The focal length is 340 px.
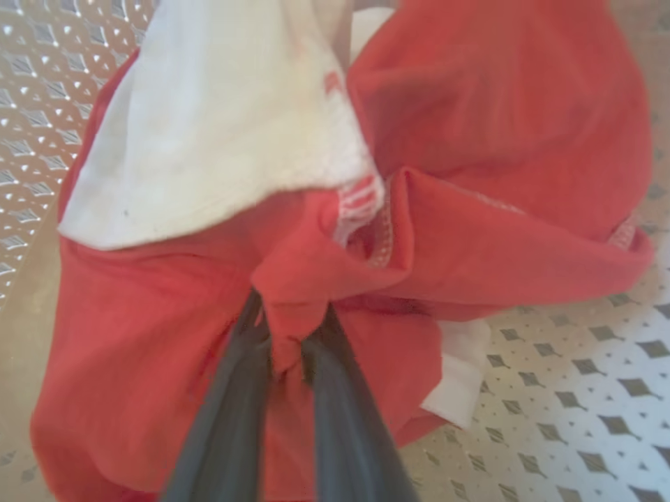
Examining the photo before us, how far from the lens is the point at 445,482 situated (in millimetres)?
143

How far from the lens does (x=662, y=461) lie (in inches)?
3.85

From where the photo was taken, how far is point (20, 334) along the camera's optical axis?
0.454 feet

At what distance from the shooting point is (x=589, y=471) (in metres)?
0.111

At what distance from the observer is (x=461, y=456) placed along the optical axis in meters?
0.144

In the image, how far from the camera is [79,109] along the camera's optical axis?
4.58 inches

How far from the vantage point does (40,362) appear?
14.6 centimetres

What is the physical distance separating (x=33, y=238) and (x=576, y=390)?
21.2 cm

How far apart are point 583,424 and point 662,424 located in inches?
0.85

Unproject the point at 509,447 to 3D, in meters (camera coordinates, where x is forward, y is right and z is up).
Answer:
(0.133, 0.064, -0.073)

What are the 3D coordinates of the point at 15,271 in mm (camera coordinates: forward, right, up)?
(127, -132, -9)

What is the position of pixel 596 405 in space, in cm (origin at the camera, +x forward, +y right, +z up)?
(11.7, 8.4, -5.0)

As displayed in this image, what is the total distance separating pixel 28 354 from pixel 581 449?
0.222m

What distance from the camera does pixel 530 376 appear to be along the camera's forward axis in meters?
0.137

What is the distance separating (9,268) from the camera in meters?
0.124
